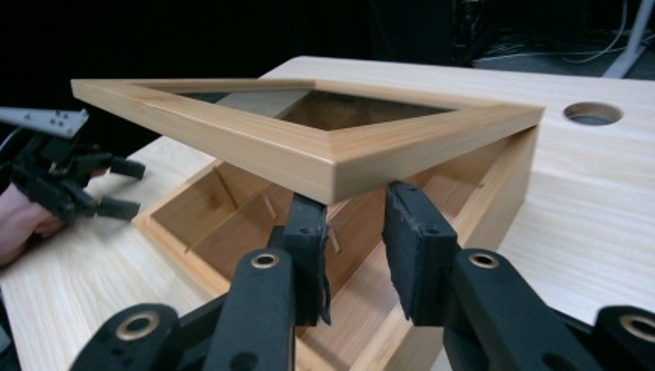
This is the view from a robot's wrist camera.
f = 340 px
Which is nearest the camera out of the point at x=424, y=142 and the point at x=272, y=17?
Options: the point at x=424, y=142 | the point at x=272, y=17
the point at x=424, y=142

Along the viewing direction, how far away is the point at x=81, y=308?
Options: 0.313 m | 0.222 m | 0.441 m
0.313 m

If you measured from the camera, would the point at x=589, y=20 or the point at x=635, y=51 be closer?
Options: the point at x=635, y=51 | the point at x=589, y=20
the point at x=635, y=51

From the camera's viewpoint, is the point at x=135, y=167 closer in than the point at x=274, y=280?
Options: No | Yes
No

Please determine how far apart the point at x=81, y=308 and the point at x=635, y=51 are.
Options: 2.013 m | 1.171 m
2.013 m

